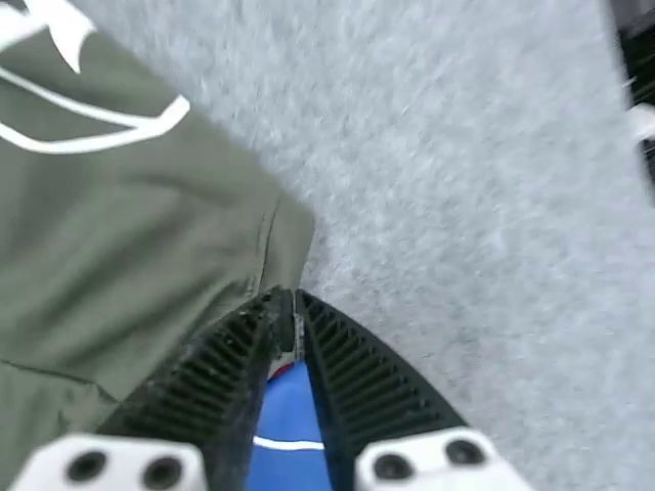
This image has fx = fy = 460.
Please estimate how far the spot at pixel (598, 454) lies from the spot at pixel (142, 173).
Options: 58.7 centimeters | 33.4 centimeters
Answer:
33.4 centimeters
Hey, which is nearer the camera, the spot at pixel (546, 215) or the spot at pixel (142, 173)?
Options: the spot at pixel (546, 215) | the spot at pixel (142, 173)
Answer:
the spot at pixel (142, 173)
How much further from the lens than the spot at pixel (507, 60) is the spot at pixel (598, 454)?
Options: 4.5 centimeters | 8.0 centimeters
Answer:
8.0 centimeters
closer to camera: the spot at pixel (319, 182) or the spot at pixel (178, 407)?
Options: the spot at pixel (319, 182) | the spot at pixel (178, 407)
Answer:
the spot at pixel (178, 407)
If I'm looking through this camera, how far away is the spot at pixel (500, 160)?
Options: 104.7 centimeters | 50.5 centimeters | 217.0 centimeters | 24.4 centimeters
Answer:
24.4 centimeters
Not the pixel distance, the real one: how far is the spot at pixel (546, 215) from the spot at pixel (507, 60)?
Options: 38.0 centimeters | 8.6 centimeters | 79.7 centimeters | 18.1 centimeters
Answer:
8.6 centimeters
